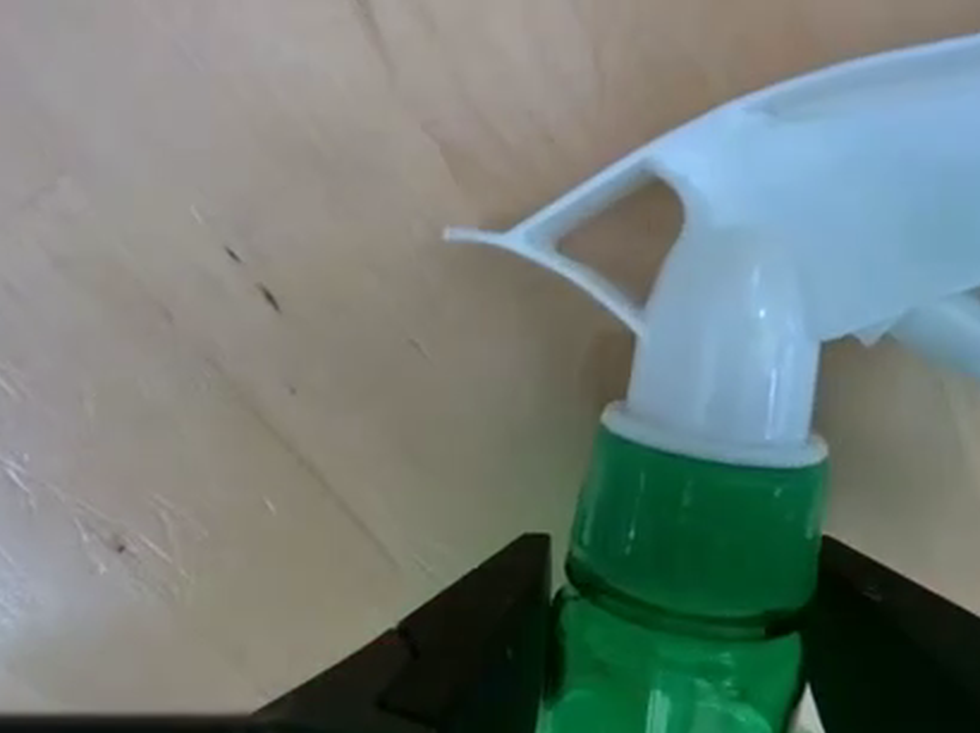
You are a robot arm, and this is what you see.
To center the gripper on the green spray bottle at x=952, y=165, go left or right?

right

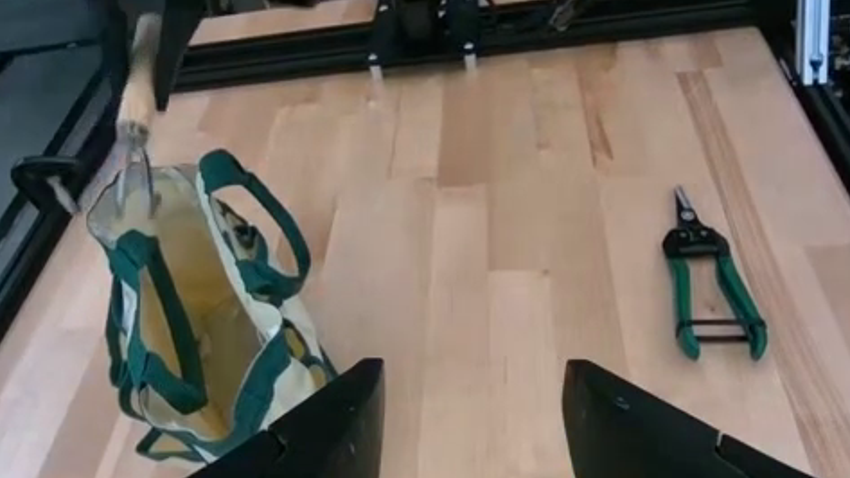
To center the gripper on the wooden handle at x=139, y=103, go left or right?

left

